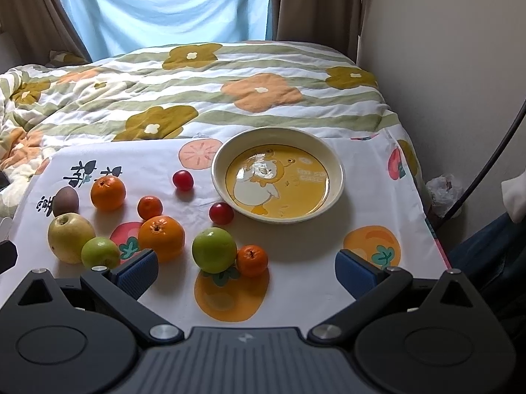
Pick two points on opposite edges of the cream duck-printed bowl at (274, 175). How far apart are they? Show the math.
Actual size ~ 19.9 cm
Edge pixels: (211, 175), (344, 175)
Size in the image = 344 - 211 = 133 px
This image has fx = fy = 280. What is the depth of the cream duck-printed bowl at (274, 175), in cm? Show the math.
Distance = focal length * actual size / size in the image = 280 * 19.9 / 133 = 41.9 cm
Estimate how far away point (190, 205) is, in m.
0.408
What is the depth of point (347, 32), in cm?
132.5
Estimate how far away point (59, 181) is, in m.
0.448
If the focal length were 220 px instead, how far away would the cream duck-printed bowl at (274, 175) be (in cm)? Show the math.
Distance = focal length * actual size / size in the image = 220 * 19.9 / 133 = 32.9 cm
